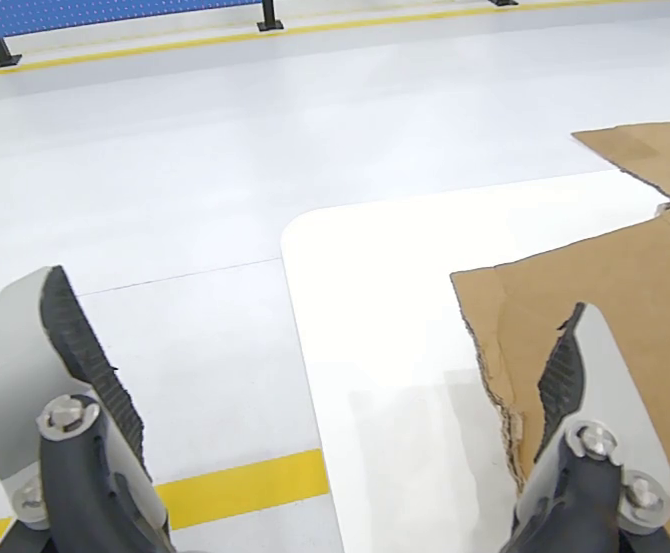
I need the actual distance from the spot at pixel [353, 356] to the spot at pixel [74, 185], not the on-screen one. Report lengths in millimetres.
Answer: Straight line: 1666mm.
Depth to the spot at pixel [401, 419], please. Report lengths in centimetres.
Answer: 33.8cm.
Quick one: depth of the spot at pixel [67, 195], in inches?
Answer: Approximately 65.1in.
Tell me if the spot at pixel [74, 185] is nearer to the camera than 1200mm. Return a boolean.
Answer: false
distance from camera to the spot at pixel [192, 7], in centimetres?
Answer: Estimated at 252.2cm.
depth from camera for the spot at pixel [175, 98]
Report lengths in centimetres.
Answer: About 212.3cm from the camera.
